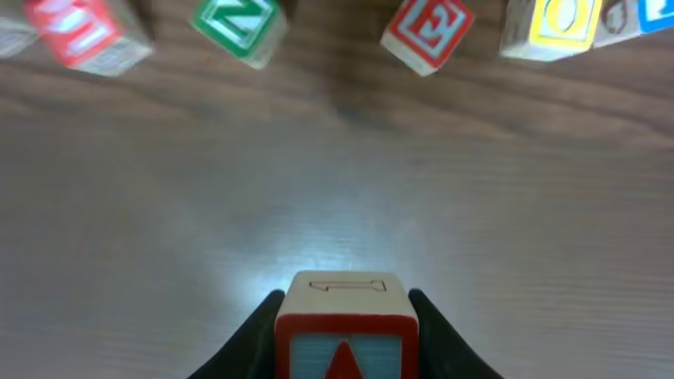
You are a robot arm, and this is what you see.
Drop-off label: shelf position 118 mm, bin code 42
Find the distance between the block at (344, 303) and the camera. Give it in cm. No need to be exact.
7 cm
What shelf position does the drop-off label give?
118 mm
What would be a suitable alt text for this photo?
A gripper holds a toy block above a wooden surface, with colorful letter and number blocks along the far edge.
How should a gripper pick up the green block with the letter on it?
Grip it gently by two opposite sides.
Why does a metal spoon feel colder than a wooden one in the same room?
Metal conducts heat away from your hand faster than wood does.
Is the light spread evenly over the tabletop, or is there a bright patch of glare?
There is a bright patch of glare on the tabletop, near the bottom center of the photo.
